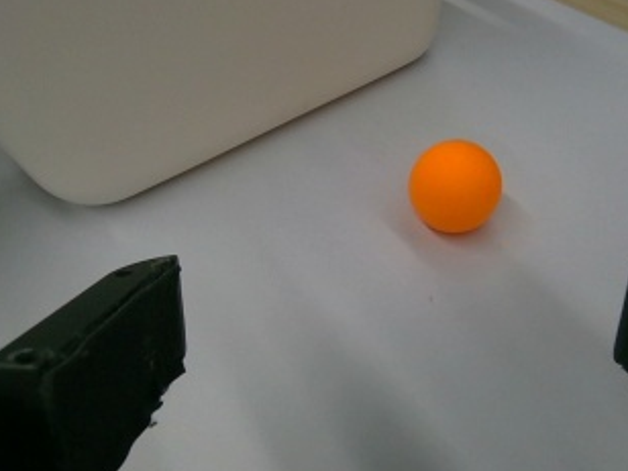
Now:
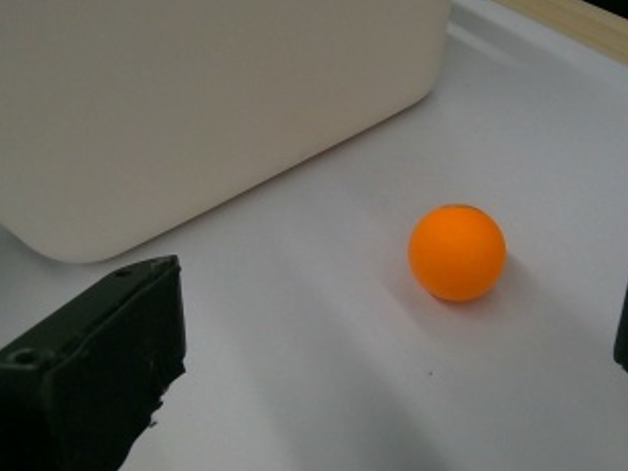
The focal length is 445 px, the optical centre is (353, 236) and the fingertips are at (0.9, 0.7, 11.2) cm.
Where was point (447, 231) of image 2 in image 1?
[447, 164]
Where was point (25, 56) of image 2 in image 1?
out of view
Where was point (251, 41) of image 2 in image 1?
out of view
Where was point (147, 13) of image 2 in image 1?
out of view
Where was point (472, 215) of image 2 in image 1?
[471, 149]
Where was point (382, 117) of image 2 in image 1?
[381, 72]
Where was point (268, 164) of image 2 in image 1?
[271, 112]
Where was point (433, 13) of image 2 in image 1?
out of view
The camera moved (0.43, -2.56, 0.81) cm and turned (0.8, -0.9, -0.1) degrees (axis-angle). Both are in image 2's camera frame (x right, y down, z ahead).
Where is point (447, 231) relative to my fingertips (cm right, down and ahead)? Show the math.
In image 1: (447, 164)
Lens distortion: small
Without the rotation = (447, 164) rotated by (-0.8, 0.9, 0.1) degrees = (454, 170)
Shift in y = 170 - 231 = -61 px
Pixels from centre = 170 - 236 = -66 px
Depth = (focal length * move down - pixels from centre * move ahead) / shift = (445 * (-2.56) - (-66) * 0.81) / (-61) = (-1139.2 - (-53.46)) / (-61) = -1085.74 / (-61) = 17.8 cm
Right of the camera = (x - centre x) * depth / focal length = (447 - 353) * 17.8 / 445 = 3.8 cm
Down from the camera = (y - centre y) * depth / focal length = (231 - 236) * 17.8 / 445 = -0.2 cm
From the fingertips = (right, down, depth) - fingertips = (3.8, -0.2, 17.8) - (0.9, 0.7, 11.2) = (2.9, -0.9, 6.6) cm
Would closing now pinch that exact spot? no
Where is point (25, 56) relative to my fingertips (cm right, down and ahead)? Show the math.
In image 1: out of view, so can't triangulate
Depth by eye ~ 13.5 cm
Right of the camera ~ -10.1 cm
Down from the camera ~ -5.5 cm
From the fingertips = (right, down, depth) - fingertips = (-10.1, -5.5, 13.5) - (0.9, 0.7, 11.2) = (-11.0, -6.2, 2.3) cm
Would closing now pinch that exact spot? no
